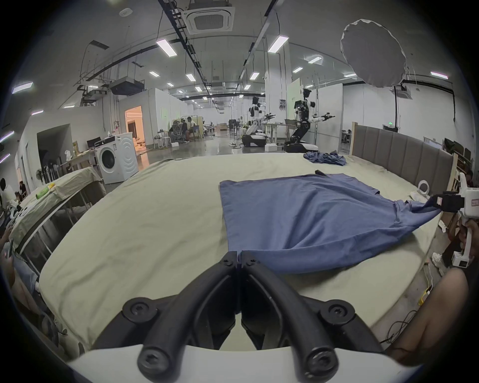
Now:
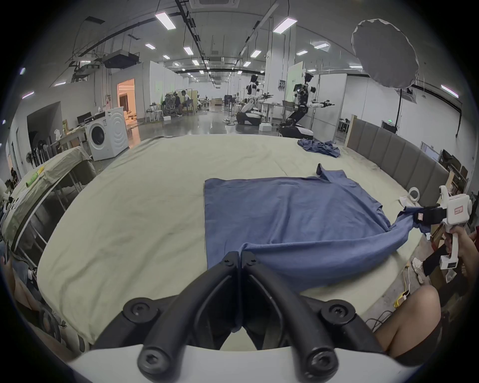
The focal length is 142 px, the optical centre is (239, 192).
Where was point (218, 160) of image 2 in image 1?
[228, 176]
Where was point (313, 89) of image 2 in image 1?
[312, 104]
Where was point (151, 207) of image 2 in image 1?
[163, 219]
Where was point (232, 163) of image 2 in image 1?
[242, 178]
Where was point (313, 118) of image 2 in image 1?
[316, 133]
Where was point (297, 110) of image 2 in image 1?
[300, 127]
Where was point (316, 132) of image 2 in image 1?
[321, 146]
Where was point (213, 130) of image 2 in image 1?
[221, 153]
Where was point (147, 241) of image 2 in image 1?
[159, 249]
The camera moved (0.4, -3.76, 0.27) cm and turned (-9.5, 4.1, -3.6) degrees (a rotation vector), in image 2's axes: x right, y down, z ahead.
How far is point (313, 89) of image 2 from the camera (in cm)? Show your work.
In image 1: (312, 104)
Lens distortion: too large to triangulate
Estimated depth ≈ 191.4 cm
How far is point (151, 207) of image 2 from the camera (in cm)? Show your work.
In image 1: (163, 219)
Lens distortion: too large to triangulate
Estimated depth ≈ 32.5 cm
